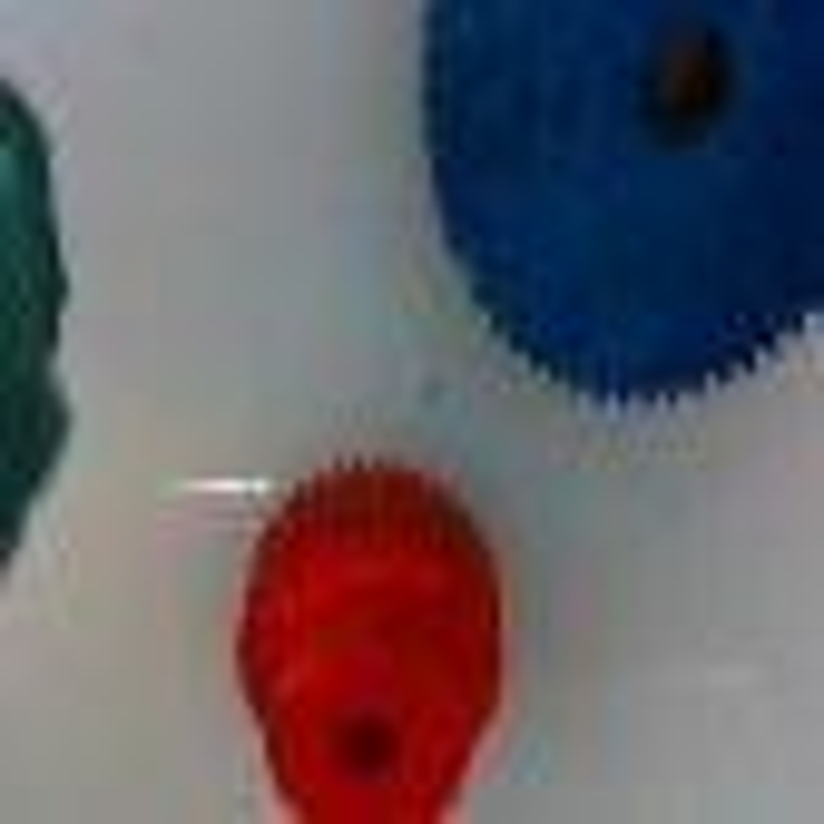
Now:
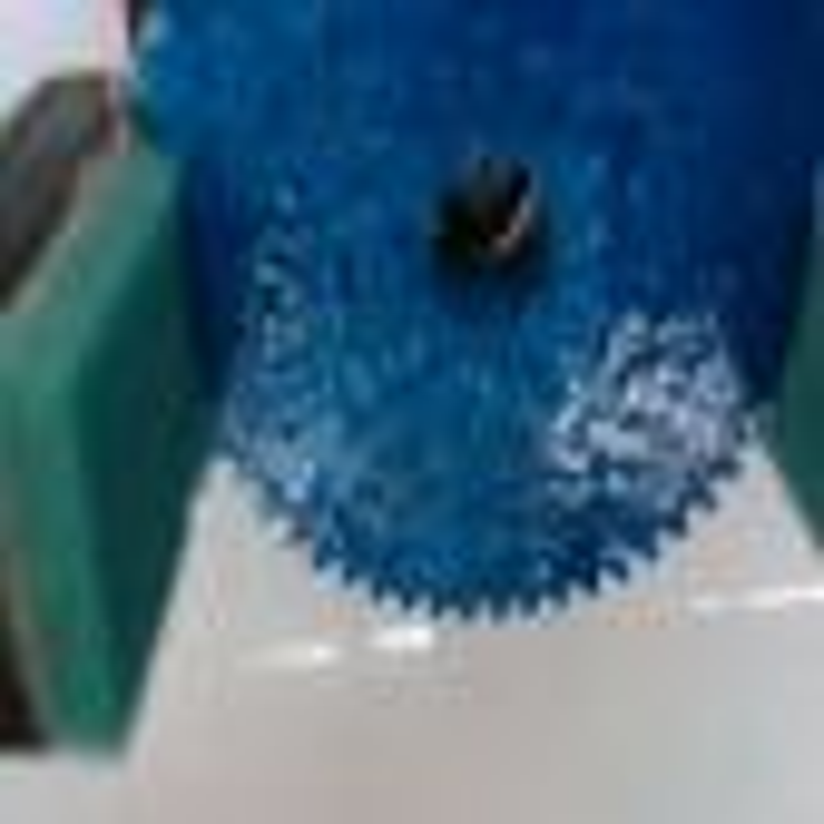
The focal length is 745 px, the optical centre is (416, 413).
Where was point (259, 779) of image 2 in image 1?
out of view
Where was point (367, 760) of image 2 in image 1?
out of view
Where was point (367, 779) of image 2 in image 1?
out of view
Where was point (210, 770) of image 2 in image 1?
out of view
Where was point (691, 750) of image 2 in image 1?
out of view
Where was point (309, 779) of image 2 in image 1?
out of view
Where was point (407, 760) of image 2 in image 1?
out of view
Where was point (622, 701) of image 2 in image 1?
out of view
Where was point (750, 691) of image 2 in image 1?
out of view
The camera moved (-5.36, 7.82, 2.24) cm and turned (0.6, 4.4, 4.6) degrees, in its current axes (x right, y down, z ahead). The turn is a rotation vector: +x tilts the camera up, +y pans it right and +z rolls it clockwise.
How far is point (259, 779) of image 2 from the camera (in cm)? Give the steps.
Same point in image 1: out of view, so can't triangulate
Depth ≈ 34.6 cm
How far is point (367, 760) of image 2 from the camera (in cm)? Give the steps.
Same point in image 1: out of view, so can't triangulate
Depth ≈ 34.0 cm
